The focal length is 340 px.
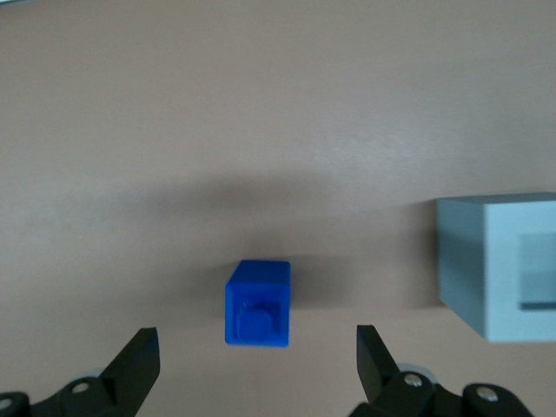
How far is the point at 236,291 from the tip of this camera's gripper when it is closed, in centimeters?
7.8

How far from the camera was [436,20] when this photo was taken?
10.79 inches

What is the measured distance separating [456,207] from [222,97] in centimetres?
21.1

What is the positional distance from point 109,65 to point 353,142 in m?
0.225

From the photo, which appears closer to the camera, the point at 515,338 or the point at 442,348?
the point at 515,338

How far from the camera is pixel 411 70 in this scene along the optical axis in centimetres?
27.8

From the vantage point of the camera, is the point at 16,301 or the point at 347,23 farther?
the point at 16,301

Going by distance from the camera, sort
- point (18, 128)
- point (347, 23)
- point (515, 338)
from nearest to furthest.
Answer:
point (515, 338) → point (347, 23) → point (18, 128)

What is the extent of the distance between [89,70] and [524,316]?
15.32 inches

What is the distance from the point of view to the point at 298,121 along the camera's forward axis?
0.287m

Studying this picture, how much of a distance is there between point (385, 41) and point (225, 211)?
19.8 centimetres

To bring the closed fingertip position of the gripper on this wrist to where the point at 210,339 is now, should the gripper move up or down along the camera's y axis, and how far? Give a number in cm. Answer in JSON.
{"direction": "down", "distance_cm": 6.7}

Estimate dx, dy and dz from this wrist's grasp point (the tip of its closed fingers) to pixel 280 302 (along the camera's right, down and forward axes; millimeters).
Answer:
(9, 11, 74)

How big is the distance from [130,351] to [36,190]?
0.265 meters

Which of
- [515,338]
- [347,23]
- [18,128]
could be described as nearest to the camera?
[515,338]

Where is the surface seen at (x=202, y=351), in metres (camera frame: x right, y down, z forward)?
(-0.073, 0.132, 0.310)

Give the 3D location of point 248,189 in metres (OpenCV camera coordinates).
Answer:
(-0.030, -0.017, 0.295)

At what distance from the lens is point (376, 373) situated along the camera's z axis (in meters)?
0.106

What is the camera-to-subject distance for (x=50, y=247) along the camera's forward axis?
0.310 metres

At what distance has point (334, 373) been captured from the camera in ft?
0.995

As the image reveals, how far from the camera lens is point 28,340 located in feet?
1.048

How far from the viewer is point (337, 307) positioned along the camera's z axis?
29.8 centimetres

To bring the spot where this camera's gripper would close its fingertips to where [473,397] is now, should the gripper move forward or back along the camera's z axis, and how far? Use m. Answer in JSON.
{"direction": "back", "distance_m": 0.067}

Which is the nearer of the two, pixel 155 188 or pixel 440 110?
pixel 440 110

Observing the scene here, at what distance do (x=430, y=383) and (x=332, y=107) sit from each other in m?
0.235

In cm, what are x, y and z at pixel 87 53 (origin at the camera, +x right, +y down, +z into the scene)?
(-17.2, -13.8, 29.4)

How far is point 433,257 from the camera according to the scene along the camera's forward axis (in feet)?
0.950
